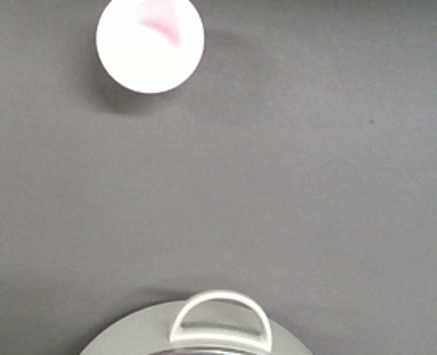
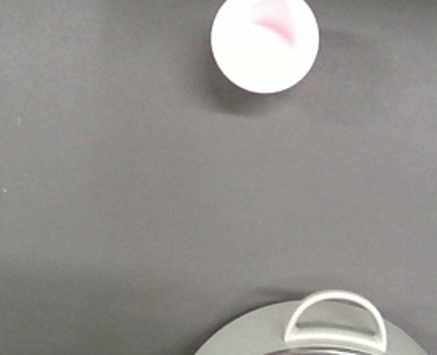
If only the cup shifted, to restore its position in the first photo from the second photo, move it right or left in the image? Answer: Left.
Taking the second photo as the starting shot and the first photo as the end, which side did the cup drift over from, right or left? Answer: Right.
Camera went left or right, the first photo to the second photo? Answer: Left.
